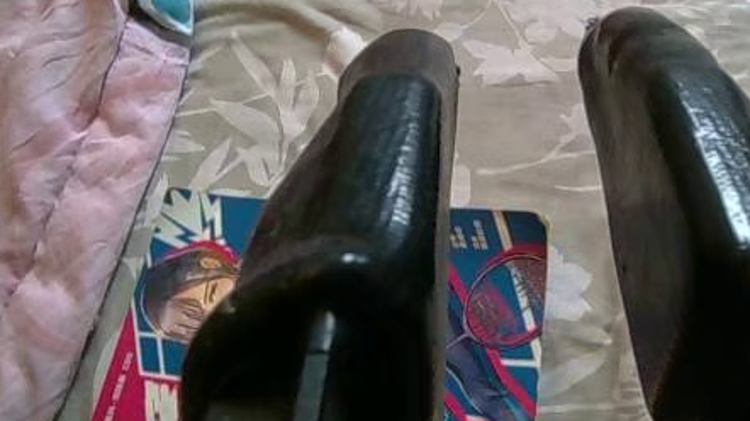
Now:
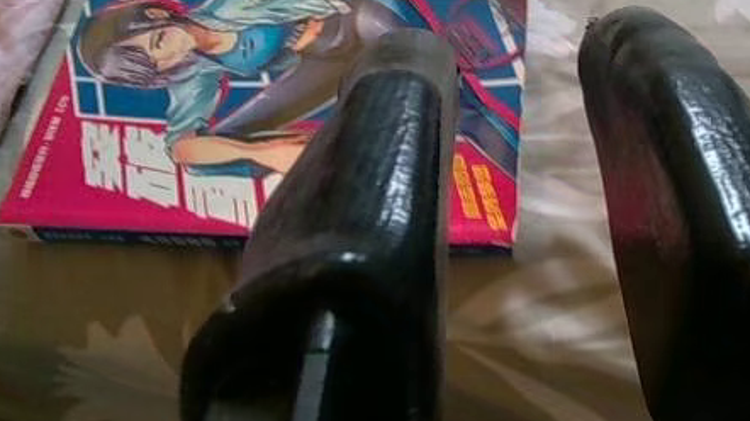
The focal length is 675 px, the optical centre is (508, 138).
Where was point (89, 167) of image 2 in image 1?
out of view
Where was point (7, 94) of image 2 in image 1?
[79, 344]
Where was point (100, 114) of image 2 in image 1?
[161, 373]
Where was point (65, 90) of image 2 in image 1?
[130, 347]
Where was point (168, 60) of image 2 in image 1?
hidden
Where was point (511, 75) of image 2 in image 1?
[529, 356]
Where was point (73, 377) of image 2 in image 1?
out of view
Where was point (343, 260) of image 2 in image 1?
on the gripper
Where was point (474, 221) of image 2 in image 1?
out of view
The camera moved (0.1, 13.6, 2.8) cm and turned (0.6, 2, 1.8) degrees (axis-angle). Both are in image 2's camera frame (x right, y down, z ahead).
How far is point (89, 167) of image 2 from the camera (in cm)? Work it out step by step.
In image 1: out of view, so can't triangulate
Depth by eye ≈ 28.3 cm
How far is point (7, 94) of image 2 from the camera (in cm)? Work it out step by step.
In image 1: (79, 344)
Lens distortion: small
Corrected for the turn = (79, 344) rotated by (-0.6, -2, -1.8) degrees = (51, 371)
Shift in y = 371 − 94 = 277 px
Pixels from centre = 371 − 138 = 233 px
Depth = (focal length × move down − pixels from centre × move ahead) ÷ shift = (675 × 13.6 − 233 × 2.8) ÷ 277 = (9180 − 652.4) ÷ 277 = 8527.6 ÷ 277 = 30.8 cm
